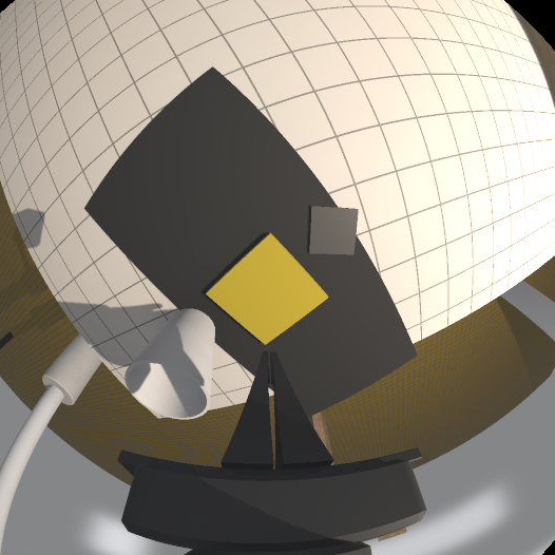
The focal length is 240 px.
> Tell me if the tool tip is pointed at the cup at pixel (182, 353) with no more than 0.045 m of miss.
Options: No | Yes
No
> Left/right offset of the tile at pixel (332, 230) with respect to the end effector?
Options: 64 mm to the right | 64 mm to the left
64 mm to the right
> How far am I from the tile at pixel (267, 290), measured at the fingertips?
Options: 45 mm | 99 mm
99 mm
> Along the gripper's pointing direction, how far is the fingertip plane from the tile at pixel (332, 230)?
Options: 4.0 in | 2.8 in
4.0 in
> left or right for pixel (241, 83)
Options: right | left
left
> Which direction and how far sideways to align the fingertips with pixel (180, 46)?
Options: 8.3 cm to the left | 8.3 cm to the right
8.3 cm to the left
